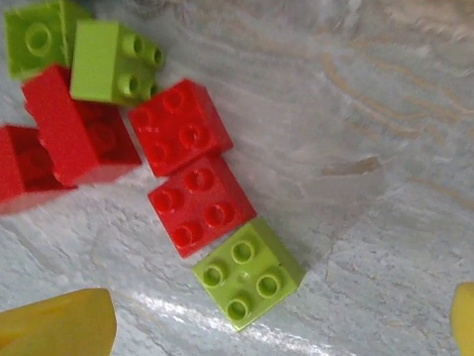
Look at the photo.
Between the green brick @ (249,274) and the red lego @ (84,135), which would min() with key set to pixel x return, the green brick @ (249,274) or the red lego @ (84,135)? The red lego.
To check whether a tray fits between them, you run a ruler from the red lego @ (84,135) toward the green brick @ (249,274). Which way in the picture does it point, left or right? Right.
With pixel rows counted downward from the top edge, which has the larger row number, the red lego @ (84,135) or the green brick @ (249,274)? The green brick.
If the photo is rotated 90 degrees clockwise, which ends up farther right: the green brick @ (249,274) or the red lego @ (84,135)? The red lego.
